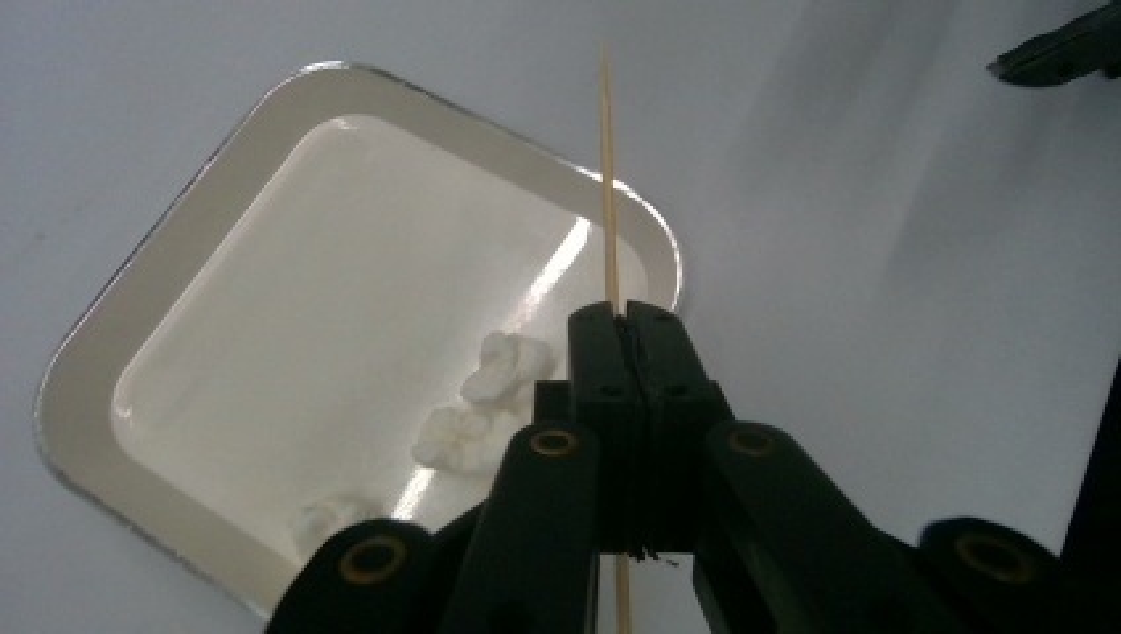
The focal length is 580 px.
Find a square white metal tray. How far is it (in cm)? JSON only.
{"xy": [379, 231], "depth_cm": 19.1}
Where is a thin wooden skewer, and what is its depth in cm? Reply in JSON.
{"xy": [604, 72], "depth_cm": 20.7}
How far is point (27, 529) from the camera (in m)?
0.168
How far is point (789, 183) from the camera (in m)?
0.196
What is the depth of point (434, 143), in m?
0.198
